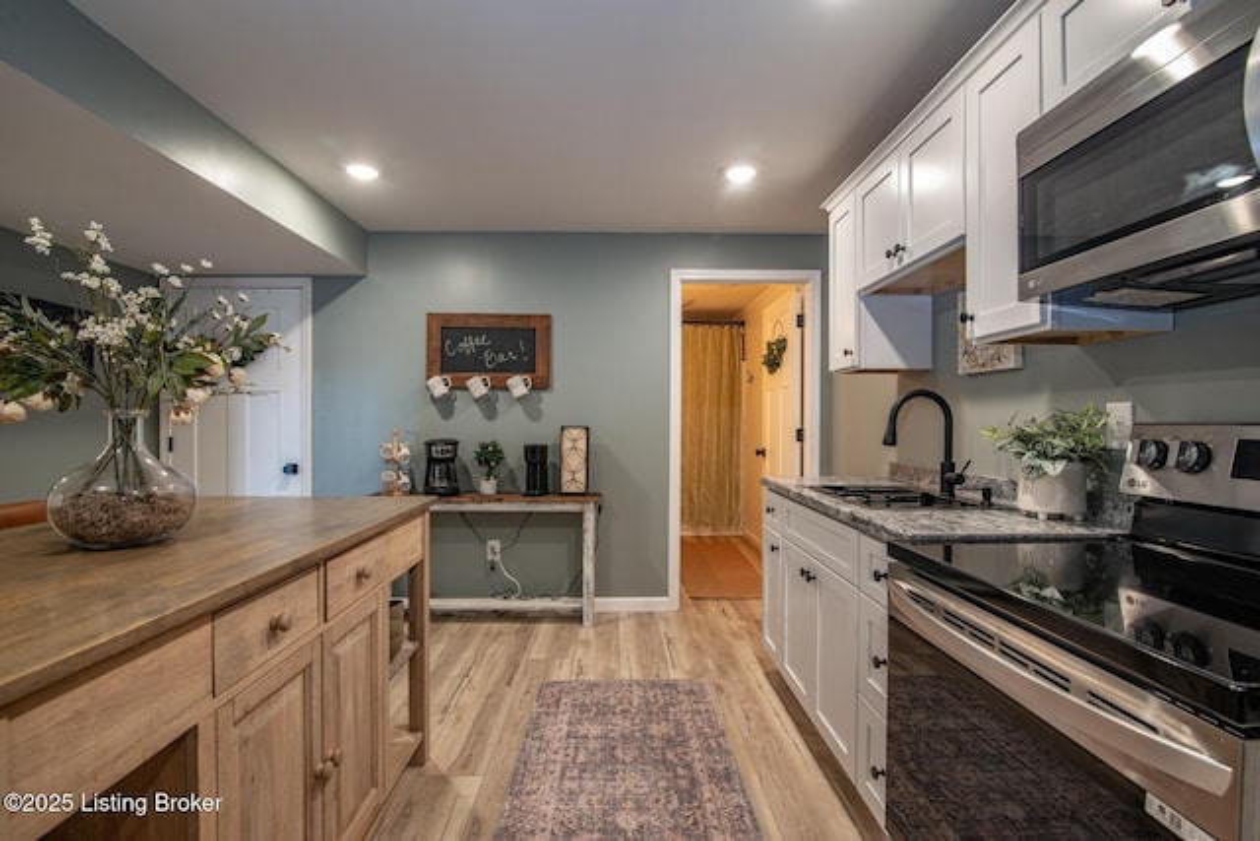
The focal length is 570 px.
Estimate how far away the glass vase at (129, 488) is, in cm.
111.7
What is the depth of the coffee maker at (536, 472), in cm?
336.8
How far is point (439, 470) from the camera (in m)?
3.340
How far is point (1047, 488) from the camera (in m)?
1.555
